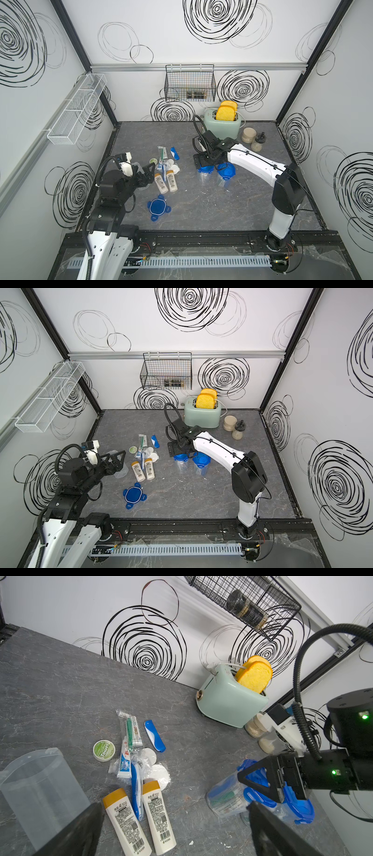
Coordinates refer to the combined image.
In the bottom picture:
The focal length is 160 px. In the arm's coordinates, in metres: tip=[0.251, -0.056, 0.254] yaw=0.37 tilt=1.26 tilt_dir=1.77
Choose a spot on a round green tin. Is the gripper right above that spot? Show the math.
Round green tin: pixel (104, 750)
Spot straight below the gripper: (104, 849)
Gap right in the image ≈ -0.046 m
Gap up in the image ≈ 0.161 m
Image right, in the arm's axes = (cos(yaw), sin(yaw)) = (cos(0.37), sin(0.37)) = (0.932, 0.362)
Image up, in the arm's axes = (-sin(yaw), cos(yaw)) = (-0.362, 0.932)
Move = gap right * image right + gap up * image up = -0.046 * (0.932, 0.362) + 0.161 * (-0.362, 0.932) = (-0.101, 0.133) m
New position = tip + move = (0.251, -0.056) + (-0.101, 0.133) = (0.150, 0.077) m
Length of the move = sqrt((-0.101)^2 + 0.133^2) = 0.167 m
Lined up (within 0.02 m)? 0.167 >= 0.02, so no
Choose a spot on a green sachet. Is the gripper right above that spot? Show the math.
Green sachet: pixel (132, 728)
Spot straight below the gripper: (104, 849)
Gap right in the image ≈ 0.002 m
Gap up in the image ≈ 0.223 m
Image right, in the arm's axes = (cos(yaw), sin(yaw)) = (cos(0.37), sin(0.37)) = (0.932, 0.362)
Image up, in the arm's axes = (-sin(yaw), cos(yaw)) = (-0.362, 0.932)
Move = gap right * image right + gap up * image up = 0.002 * (0.932, 0.362) + 0.223 * (-0.362, 0.932) = (-0.079, 0.209) m
New position = tip + move = (0.251, -0.056) + (-0.079, 0.209) = (0.172, 0.153) m
Length of the move = sqrt((-0.079)^2 + 0.209^2) = 0.223 m
Lined up (within 0.02 m)? 0.223 >= 0.02, so no
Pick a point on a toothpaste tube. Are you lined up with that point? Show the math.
Toothpaste tube: pixel (124, 764)
Spot straight below the gripper: (104, 849)
Gap right in the image ≈ 0.000 m
Gap up in the image ≈ 0.134 m
Image right, in the arm's axes = (cos(yaw), sin(yaw)) = (cos(0.37), sin(0.37)) = (0.932, 0.362)
Image up, in the arm's axes = (-sin(yaw), cos(yaw)) = (-0.362, 0.932)
Move = gap right * image right + gap up * image up = 0.000 * (0.932, 0.362) + 0.134 * (-0.362, 0.932) = (-0.049, 0.125) m
New position = tip + move = (0.251, -0.056) + (-0.049, 0.125) = (0.202, 0.069) m
Length of the move = sqrt((-0.049)^2 + 0.125^2) = 0.134 m
Lined up (within 0.02 m)? 0.134 >= 0.02, so no
